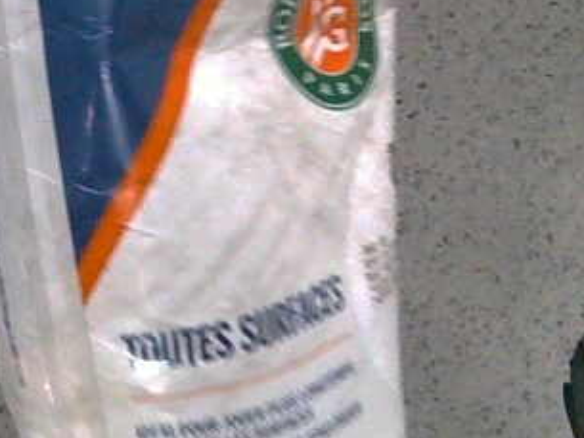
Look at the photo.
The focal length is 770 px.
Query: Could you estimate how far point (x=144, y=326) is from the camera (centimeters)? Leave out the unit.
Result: 11.0
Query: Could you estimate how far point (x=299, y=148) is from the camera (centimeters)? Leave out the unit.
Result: 11.7
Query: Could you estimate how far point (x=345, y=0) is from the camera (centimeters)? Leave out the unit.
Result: 11.7
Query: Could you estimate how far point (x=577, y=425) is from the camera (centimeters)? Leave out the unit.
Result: 10.7
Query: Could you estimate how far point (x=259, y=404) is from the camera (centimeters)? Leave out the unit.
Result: 12.1
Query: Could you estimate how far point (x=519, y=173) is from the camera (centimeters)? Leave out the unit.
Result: 24.4
